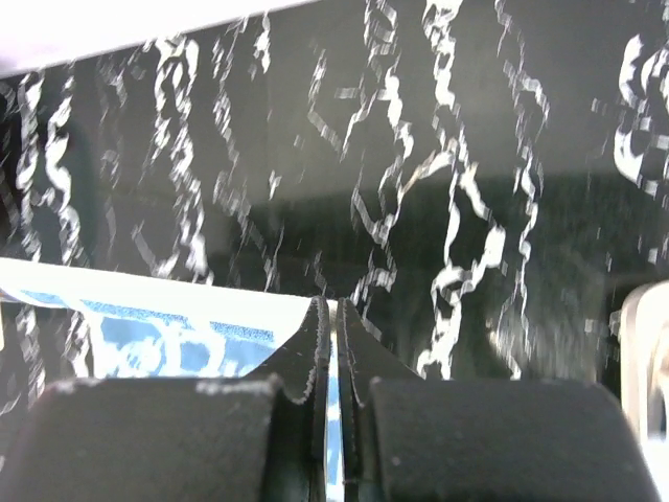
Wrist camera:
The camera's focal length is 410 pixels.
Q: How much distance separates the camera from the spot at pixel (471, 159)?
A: Roughly 10.2 inches.
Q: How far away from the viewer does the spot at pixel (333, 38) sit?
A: Roughly 11.3 inches.
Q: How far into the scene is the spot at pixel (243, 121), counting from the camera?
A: Roughly 12.2 inches.
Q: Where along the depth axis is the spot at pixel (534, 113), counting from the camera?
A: Roughly 9.8 inches.
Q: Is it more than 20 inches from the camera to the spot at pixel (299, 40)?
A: No.
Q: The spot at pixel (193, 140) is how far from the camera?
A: Roughly 12.8 inches.
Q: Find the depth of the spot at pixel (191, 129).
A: Roughly 12.8 inches.
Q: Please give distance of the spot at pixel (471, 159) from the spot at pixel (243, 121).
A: Roughly 6.7 inches.
